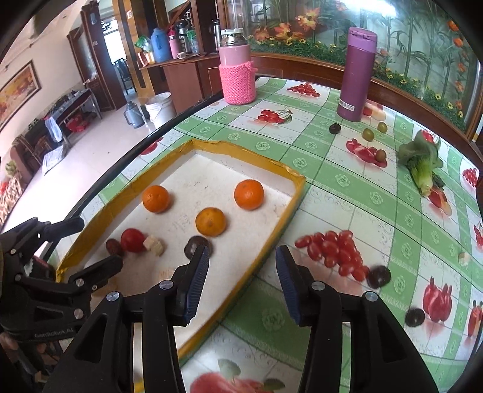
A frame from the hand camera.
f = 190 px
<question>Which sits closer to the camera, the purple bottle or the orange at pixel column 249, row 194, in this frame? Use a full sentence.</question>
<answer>Depth-wise, of the purple bottle and the orange at pixel column 249, row 194, the nearer is the orange.</answer>
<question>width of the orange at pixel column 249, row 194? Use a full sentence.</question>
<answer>Side to side, the width of the orange at pixel column 249, row 194 is about 3.4 centimetres.</answer>
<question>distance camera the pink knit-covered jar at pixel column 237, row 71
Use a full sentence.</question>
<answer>In camera coordinates, the pink knit-covered jar at pixel column 237, row 71 has a depth of 31.8 centimetres.</answer>
